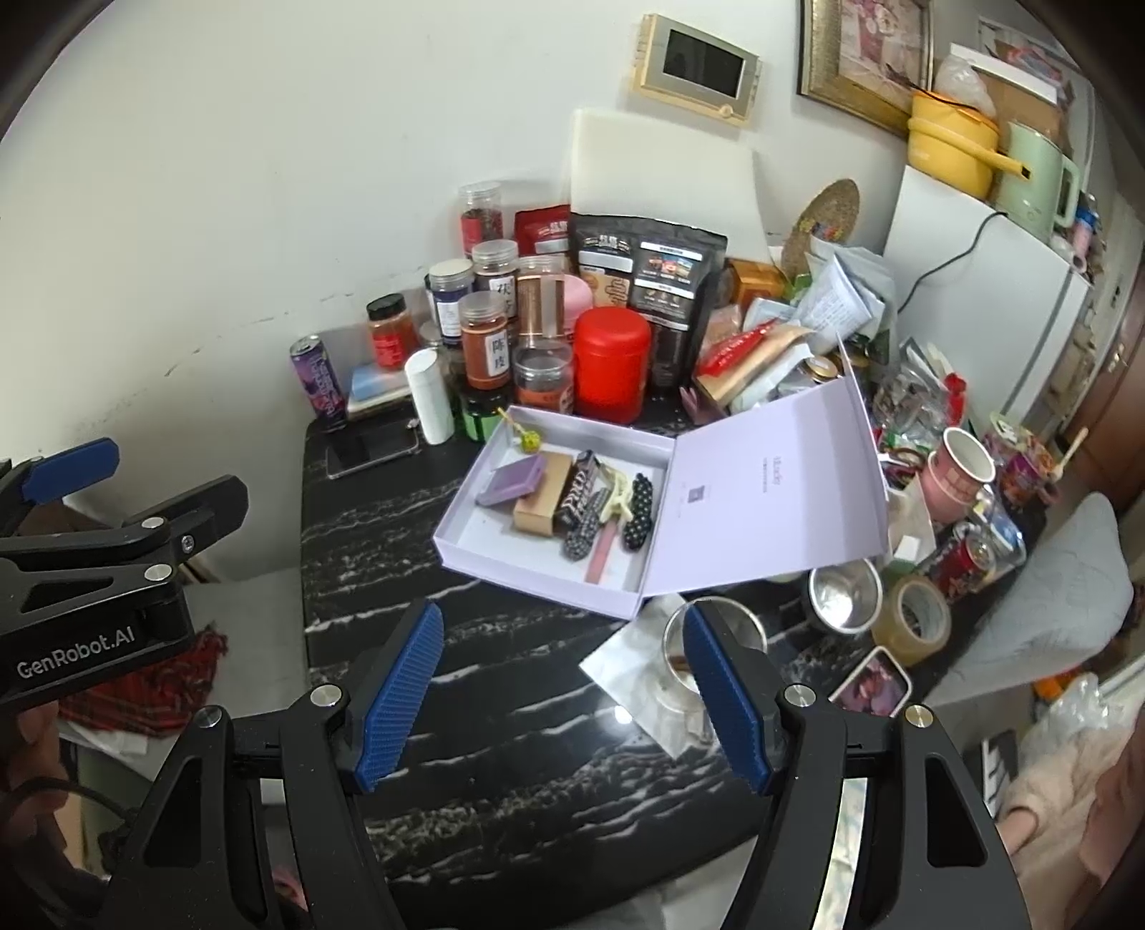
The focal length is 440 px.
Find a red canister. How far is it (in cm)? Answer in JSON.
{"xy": [614, 337], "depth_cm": 51.9}
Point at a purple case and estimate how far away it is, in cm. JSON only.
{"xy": [519, 479], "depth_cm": 48.8}
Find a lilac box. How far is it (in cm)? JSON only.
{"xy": [773, 488], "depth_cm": 36.6}
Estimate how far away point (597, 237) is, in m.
0.555
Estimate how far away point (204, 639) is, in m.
0.649
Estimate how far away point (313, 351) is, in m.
0.553
